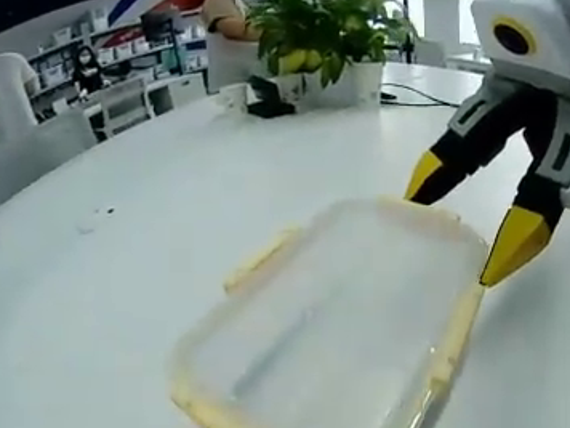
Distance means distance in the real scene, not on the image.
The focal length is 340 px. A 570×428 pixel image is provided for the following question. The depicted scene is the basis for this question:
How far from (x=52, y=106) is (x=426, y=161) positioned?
19.725 ft

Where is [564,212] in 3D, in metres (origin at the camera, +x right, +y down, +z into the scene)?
(0.348, -0.023, 0.324)

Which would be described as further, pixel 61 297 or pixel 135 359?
pixel 61 297

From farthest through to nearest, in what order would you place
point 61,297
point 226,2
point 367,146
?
point 226,2
point 367,146
point 61,297

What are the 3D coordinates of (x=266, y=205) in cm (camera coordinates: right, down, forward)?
(-2.1, -0.9, 39.1)

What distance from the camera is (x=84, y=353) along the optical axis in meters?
0.230

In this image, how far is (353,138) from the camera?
573mm

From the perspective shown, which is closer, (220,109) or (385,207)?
(385,207)

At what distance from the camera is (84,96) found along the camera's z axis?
3949 millimetres

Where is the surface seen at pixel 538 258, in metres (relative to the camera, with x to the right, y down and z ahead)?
(0.241, 0.031, 0.257)

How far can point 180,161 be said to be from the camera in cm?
59.5

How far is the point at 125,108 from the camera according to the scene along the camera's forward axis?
2.921m

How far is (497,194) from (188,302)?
1.226ft

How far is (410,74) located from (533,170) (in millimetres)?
1381

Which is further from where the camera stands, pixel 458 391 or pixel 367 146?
pixel 367 146

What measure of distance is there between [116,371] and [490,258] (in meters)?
0.261

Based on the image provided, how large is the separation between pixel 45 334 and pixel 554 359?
43.6 centimetres

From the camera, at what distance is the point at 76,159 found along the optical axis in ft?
2.840

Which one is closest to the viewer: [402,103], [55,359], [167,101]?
[55,359]

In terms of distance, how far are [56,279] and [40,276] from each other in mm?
43

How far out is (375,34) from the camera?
2.257ft

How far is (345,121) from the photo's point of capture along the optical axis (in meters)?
0.679

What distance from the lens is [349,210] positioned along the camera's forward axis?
0.223m
